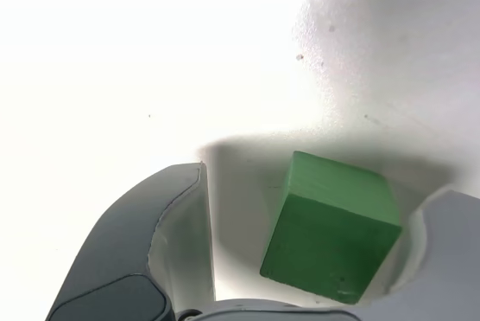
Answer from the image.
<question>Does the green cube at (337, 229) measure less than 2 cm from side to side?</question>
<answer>no</answer>
